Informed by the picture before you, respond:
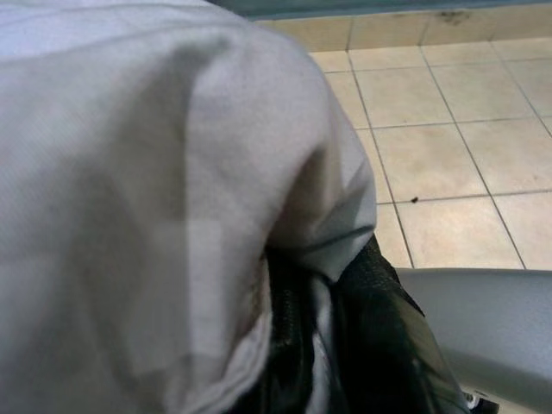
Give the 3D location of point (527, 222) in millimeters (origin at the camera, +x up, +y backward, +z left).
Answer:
(-32, -740, -540)

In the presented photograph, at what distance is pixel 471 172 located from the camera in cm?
81.2

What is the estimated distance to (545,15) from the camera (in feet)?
3.168

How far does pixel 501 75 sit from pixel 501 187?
0.363 meters

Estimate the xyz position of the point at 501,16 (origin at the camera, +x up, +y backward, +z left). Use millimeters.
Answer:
(534, -959, -629)

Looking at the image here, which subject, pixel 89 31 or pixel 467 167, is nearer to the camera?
pixel 89 31

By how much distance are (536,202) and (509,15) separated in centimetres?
56.4

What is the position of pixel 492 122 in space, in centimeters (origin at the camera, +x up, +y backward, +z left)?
(21.4, -86.9, -54.7)

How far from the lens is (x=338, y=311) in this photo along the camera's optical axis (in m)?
0.066

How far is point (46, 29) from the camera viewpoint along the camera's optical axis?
0.212 ft

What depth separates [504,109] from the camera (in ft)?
2.912

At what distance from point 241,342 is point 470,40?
123.3 cm

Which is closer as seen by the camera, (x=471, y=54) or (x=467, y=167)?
(x=467, y=167)

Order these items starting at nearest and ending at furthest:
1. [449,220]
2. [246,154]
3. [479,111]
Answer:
[246,154], [449,220], [479,111]

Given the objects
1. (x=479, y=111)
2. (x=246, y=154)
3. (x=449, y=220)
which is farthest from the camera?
(x=479, y=111)

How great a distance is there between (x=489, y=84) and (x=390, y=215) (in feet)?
1.665

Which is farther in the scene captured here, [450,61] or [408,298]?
[450,61]

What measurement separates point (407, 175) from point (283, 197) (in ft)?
2.678

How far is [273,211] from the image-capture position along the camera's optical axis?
58 mm

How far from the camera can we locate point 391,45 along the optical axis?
1010 millimetres

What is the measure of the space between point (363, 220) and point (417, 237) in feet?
2.391

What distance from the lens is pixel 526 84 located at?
3.035ft

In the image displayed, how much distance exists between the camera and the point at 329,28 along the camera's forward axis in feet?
3.138
